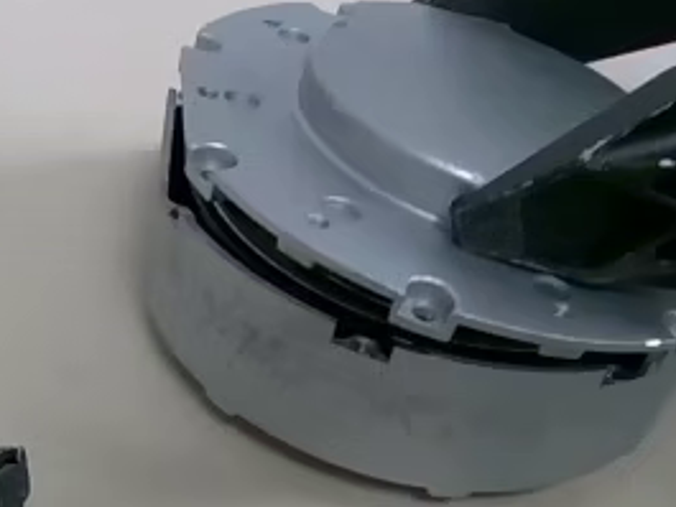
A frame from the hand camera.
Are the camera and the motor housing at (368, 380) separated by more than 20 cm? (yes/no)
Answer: no
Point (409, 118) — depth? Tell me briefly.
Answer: The camera is separated from point (409, 118) by 14.2 cm.
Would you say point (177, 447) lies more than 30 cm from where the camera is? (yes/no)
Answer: no
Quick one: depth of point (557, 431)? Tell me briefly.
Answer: The distance between the lens and point (557, 431) is 14.1 cm.
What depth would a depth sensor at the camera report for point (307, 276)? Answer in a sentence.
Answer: Seen from the camera, point (307, 276) lies at a depth of 13.1 cm.
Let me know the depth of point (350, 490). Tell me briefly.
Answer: The z-distance from the camera to point (350, 490) is 14.3 cm.
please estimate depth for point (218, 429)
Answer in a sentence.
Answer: The distance from the camera to point (218, 429) comes out to 14.7 cm.
